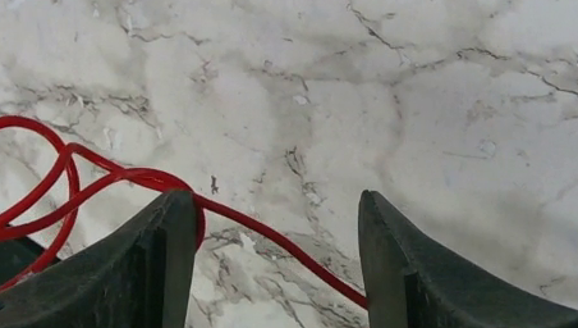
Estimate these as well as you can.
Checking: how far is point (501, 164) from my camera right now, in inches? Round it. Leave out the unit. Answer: 9
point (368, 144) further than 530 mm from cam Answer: No
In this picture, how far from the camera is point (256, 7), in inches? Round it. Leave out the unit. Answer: 10
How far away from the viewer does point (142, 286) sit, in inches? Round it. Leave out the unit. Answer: 4
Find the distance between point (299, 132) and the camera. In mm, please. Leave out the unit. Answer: 254
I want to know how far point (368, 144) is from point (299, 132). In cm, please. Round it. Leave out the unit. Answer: 3
